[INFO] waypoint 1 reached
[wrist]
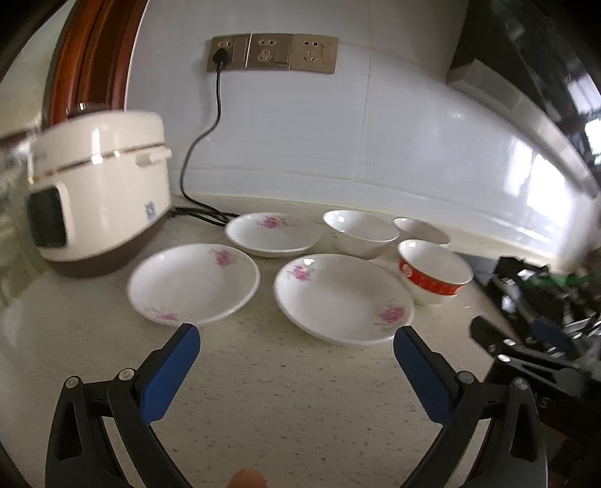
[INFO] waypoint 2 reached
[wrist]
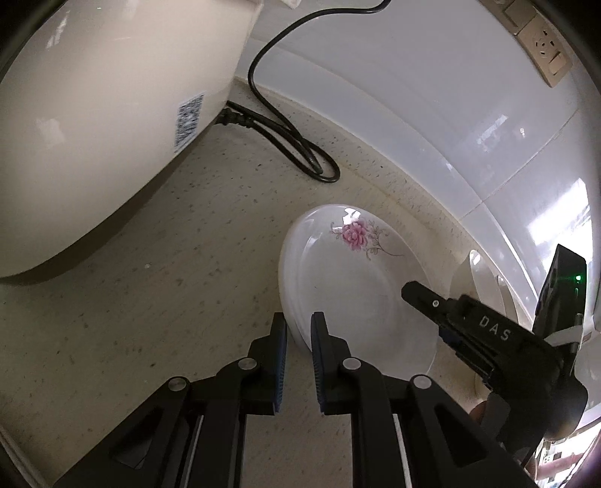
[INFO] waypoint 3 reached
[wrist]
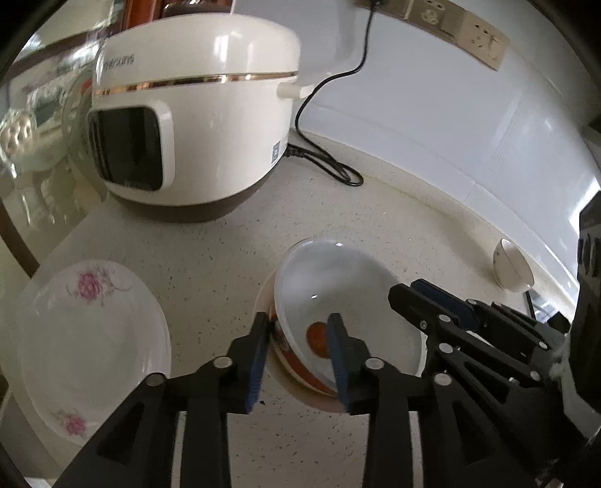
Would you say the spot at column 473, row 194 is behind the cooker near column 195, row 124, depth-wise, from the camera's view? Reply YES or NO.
YES
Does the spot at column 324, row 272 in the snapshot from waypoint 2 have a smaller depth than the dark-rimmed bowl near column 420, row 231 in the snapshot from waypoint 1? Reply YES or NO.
YES
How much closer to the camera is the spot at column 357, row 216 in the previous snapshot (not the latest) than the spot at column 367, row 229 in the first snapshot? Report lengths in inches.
6.8 inches
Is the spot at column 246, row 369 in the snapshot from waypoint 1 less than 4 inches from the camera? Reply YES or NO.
NO
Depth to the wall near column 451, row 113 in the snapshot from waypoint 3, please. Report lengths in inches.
11.2 inches
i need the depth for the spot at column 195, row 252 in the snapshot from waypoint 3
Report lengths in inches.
8.7 inches
